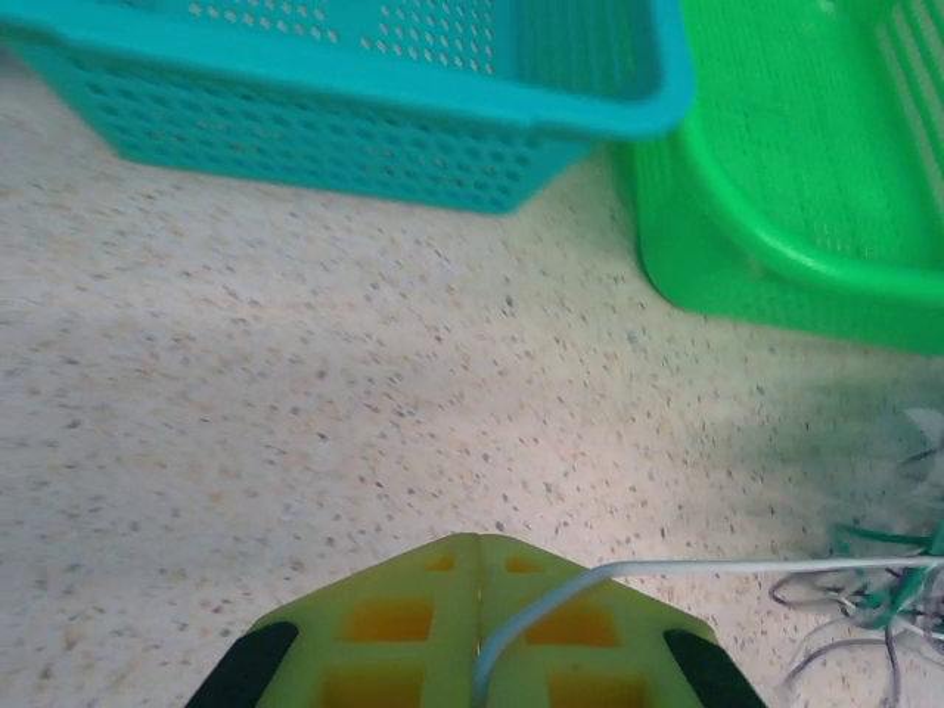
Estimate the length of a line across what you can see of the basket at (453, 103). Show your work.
Actual size ~ 22.8 cm
Opposite edges: (73, 106), (688, 106)
Size in pixels = 688 - 73 = 615 px
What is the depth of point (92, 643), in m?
0.186
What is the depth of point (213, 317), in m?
0.240
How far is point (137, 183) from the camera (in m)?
0.257
